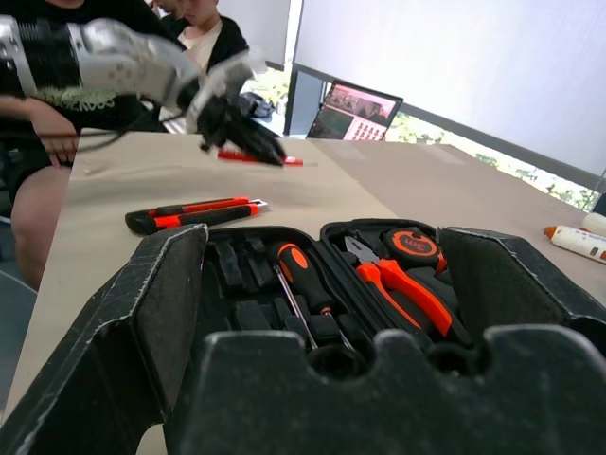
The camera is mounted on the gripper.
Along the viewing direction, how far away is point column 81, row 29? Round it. From where the picture was taken, point column 81, row 29 is about 33 cm away.
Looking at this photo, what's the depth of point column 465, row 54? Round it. Point column 465, row 54 has a depth from the camera of 92 cm.
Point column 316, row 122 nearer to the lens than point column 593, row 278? no
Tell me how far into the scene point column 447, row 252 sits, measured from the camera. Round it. The depth at point column 447, row 252 is 10 cm.
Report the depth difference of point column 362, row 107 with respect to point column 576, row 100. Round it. In this image, point column 362, row 107 is behind point column 576, row 100 by roughly 25 cm.
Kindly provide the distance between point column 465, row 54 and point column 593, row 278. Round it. The distance of point column 465, row 54 from point column 593, row 278 is about 69 cm.
